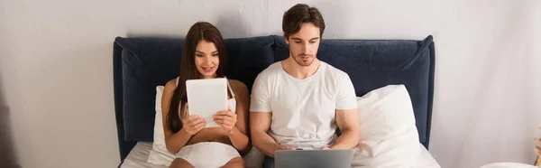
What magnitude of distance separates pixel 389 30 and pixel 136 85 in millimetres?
1073

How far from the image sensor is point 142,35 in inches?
74.9

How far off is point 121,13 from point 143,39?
163 millimetres

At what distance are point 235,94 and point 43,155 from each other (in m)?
1.13

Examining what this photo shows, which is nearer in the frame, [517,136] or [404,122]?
[404,122]

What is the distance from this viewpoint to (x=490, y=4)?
1854mm

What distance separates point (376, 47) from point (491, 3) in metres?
0.53

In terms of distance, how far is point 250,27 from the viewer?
1888 millimetres

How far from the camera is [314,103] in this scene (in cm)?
160

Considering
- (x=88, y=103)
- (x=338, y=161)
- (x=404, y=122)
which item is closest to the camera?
(x=338, y=161)

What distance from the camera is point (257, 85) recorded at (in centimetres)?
163

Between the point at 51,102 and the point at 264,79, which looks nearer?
the point at 264,79

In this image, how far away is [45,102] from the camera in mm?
2051

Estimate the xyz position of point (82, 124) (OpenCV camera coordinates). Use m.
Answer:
(-0.88, 0.19, 2.09)

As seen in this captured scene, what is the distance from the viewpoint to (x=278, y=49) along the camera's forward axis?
70.7 inches

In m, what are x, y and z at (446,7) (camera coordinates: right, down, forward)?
(0.73, -0.32, 1.86)

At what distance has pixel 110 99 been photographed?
205cm

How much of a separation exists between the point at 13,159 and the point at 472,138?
2198 mm

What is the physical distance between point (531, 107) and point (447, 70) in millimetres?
441

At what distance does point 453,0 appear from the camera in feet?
6.06

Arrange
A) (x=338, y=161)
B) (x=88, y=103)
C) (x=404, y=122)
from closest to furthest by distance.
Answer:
(x=338, y=161) < (x=404, y=122) < (x=88, y=103)

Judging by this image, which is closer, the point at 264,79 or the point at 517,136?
the point at 264,79

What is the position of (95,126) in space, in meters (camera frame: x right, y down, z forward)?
(-0.82, 0.20, 2.09)
